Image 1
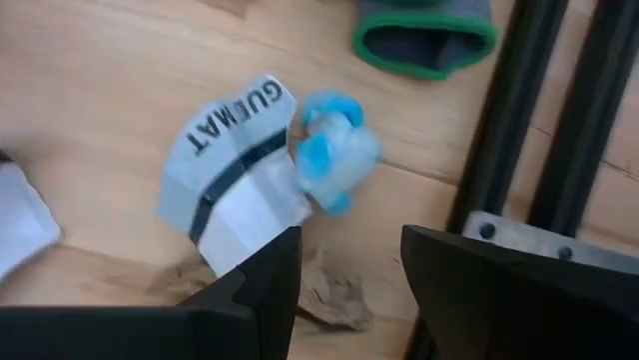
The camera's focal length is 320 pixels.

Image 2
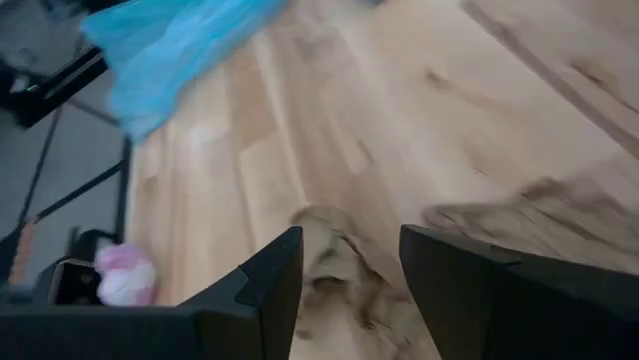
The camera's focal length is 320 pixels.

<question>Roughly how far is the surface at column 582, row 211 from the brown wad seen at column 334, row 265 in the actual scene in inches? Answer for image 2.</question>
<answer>Approx. 4.8 inches.</answer>
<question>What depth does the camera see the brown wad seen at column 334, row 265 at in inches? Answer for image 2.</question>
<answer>Approx. 6.9 inches.</answer>
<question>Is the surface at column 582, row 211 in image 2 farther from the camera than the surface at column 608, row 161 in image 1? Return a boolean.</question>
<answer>False</answer>
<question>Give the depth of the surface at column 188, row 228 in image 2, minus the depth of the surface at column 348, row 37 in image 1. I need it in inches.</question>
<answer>3.8 inches.</answer>
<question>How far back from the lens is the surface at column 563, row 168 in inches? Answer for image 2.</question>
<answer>Approx. 6.9 inches.</answer>
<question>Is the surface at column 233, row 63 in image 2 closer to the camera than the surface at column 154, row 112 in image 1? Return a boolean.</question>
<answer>False</answer>
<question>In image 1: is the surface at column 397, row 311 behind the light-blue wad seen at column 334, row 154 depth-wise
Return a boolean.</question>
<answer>True</answer>
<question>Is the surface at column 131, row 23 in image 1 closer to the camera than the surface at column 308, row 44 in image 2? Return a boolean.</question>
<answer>True</answer>
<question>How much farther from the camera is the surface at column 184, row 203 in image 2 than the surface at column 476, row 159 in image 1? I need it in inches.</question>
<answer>4.1 inches.</answer>
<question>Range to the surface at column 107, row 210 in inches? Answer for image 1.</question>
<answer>Approx. 6.7 inches.</answer>
